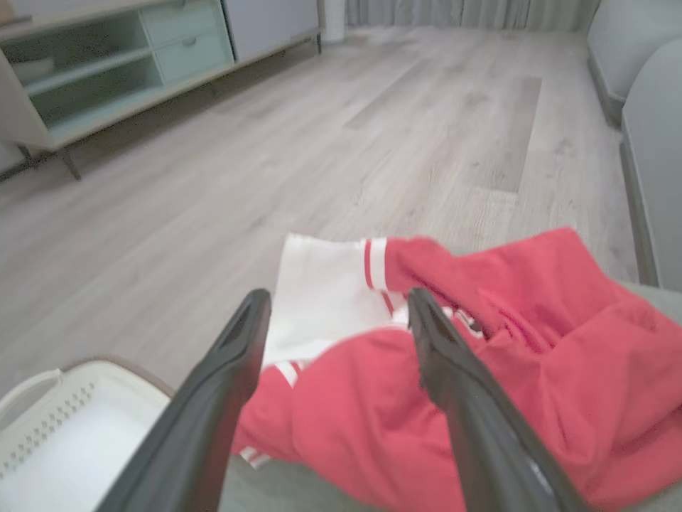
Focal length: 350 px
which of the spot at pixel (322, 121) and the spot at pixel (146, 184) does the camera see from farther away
spot at pixel (322, 121)
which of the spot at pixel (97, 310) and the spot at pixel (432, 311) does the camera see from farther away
spot at pixel (97, 310)
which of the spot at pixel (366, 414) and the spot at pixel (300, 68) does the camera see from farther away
spot at pixel (300, 68)
